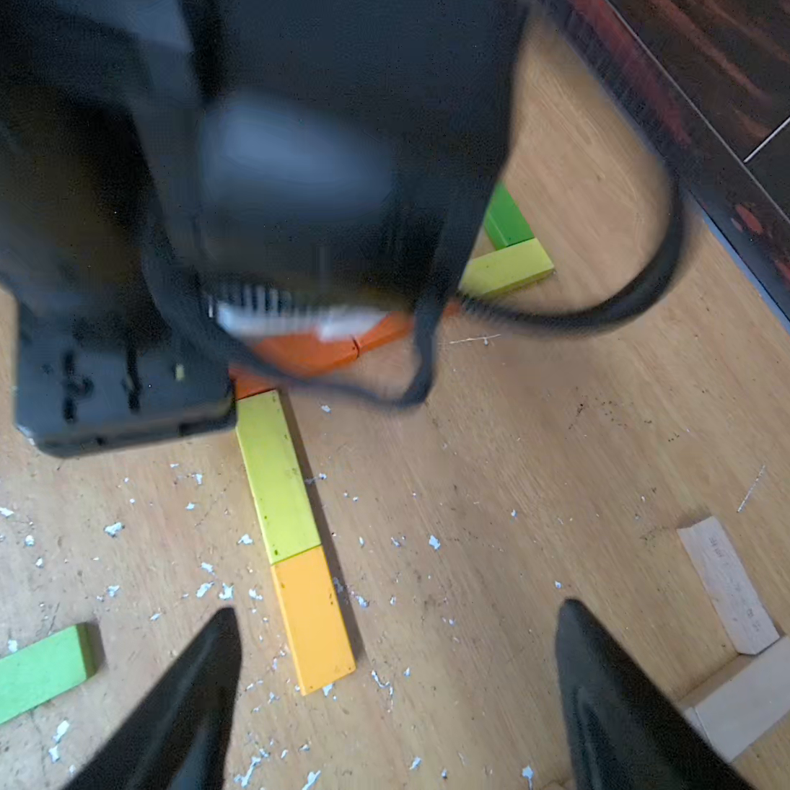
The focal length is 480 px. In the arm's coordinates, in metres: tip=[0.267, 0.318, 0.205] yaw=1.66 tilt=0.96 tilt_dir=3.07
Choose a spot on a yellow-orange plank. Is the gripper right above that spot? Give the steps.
Yellow-orange plank: pixel (313, 628)
Spot straight below the gripper: (305, 624)
Gap right in the image: about 0.004 m
Gap up in the image: about -0.001 m
Image right, in the arm's axes = (cos(yaw), sin(yaw)) = (cos(1.66), sin(1.66)) = (-0.089, 0.996)
Image up, in the arm's axes = (-sin(yaw), cos(yaw)) = (-0.996, -0.089)
Move = gap right * image right + gap up * image up = 0.004 * (-0.089, 0.996) + (-0.001) * (-0.996, -0.089) = (0.001, 0.004) m
Goal = tip + move = (0.267, 0.318) + (0.001, 0.004) = (0.268, 0.322) m
Distance to move = sqrt(0.001^2 + 0.004^2) = 0.004 m
Lined up (within 0.02 m)? 0.004 < 0.02, so yes
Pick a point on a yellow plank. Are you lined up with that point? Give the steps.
Yellow plank: pixel (279, 478)
Spot straight below the gripper: (305, 624)
Gap right in the image: about -0.022 m
Gap up in the image: about 0.070 m
Image right, in the arm's axes = (cos(yaw), sin(yaw)) = (cos(1.66), sin(1.66)) = (-0.089, 0.996)
Image up, in the arm's axes = (-sin(yaw), cos(yaw)) = (-0.996, -0.089)
Move = gap right * image right + gap up * image up = -0.022 * (-0.089, 0.996) + 0.070 * (-0.996, -0.089) = (-0.068, -0.028) m
Goal = tip + move = (0.267, 0.318) + (-0.068, -0.028) = (0.199, 0.290) m
Distance to move = sqrt((-0.068)^2 + (-0.028)^2) = 0.074 m
Lined up (within 0.02 m)? 0.074 >= 0.02, so no
